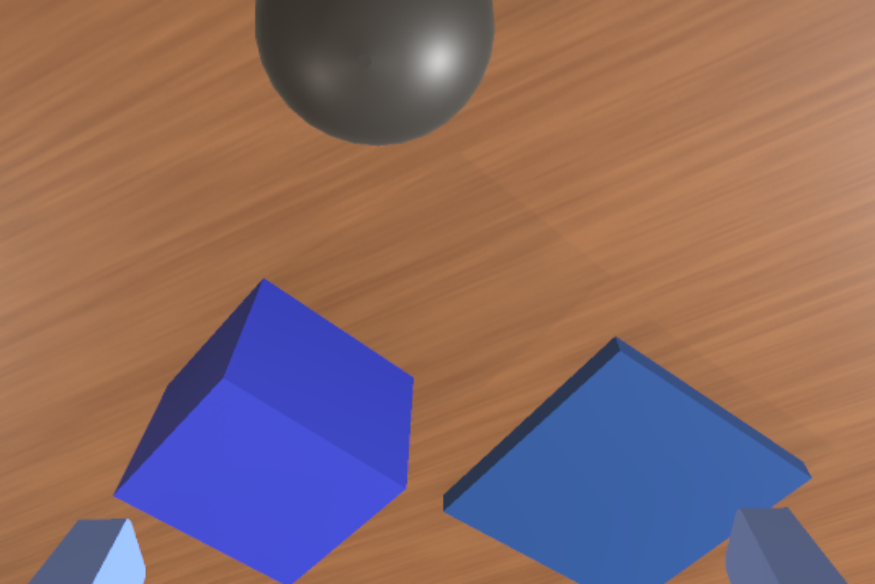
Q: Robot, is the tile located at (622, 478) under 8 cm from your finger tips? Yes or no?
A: no
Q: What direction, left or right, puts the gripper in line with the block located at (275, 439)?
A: For alignment with the block located at (275, 439), the direction of travel is left.
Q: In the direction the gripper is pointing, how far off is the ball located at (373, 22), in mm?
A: In the pointing direction, the distance still to close between the jaws and the ball located at (373, 22) is 40 mm.
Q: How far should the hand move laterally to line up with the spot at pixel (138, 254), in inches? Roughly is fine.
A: The left-right offset of the spot at pixel (138, 254) with respect to the end effector is 3 in left.
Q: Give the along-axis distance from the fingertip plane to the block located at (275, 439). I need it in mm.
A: The forward offset of the block located at (275, 439) from the gripper's fingertips along the gripper's pointing direction is 45 mm.
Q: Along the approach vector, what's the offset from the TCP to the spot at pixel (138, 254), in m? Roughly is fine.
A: Counting only the direction the gripper points, the spot at pixel (138, 254) is ahead of the jaw tips by 0.08 m.
